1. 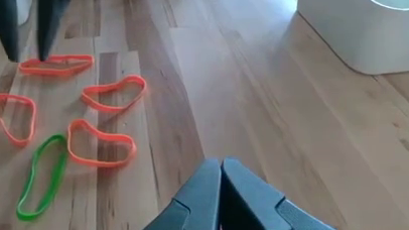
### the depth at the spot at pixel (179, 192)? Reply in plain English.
Approximately 77 millimeters.

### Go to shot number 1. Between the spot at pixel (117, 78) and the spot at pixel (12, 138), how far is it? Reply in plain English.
About 118 millimeters.

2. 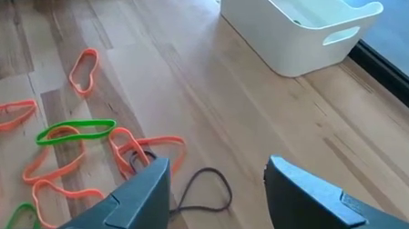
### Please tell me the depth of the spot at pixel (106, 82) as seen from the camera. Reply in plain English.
348 millimeters from the camera.

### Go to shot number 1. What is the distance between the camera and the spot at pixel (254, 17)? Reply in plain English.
That's 458 millimeters.

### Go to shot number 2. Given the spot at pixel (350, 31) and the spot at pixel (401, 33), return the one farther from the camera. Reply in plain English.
The spot at pixel (401, 33) is more distant.

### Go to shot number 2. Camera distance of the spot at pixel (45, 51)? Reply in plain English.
About 369 millimeters from the camera.

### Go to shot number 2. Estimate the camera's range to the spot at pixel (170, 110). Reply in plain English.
The spot at pixel (170, 110) sits about 333 millimeters away.

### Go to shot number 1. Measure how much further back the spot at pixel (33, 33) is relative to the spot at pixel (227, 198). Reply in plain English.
My estimate is 314 millimeters.

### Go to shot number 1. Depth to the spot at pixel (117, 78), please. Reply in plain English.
It's 343 millimeters away.

